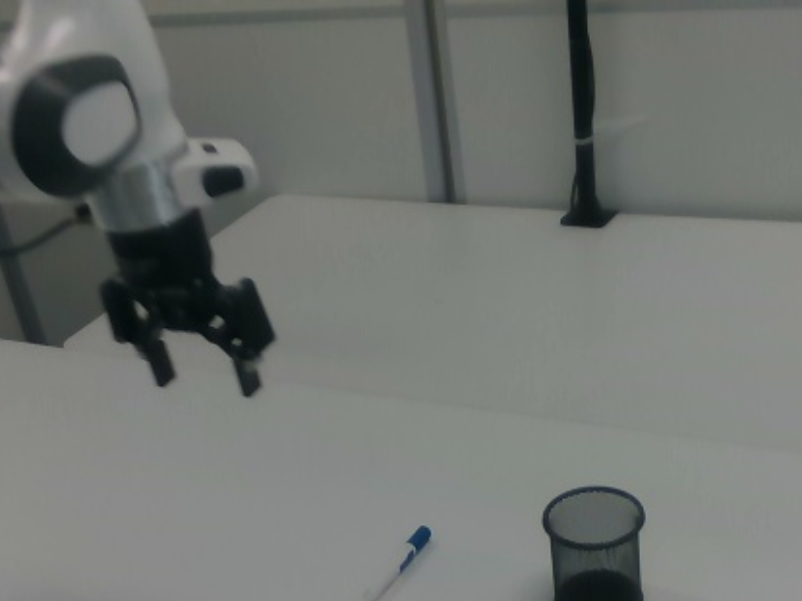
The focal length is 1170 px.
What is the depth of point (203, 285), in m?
0.938
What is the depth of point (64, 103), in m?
0.758
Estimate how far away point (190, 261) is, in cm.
92.1
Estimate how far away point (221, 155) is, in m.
0.897
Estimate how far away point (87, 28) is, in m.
0.794
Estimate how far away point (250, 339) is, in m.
0.946
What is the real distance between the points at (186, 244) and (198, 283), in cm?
3.5
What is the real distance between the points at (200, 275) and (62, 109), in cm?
20.0
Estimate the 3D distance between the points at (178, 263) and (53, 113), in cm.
18.1
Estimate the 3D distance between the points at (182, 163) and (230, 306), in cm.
11.7
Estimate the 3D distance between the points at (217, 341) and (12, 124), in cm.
25.8
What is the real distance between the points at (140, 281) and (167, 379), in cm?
13.4
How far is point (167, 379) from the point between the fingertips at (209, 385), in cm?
4.4
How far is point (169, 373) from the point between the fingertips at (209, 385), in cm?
4.4
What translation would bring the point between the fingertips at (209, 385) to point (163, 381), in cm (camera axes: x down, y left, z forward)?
-0.4, 4.3, 1.1
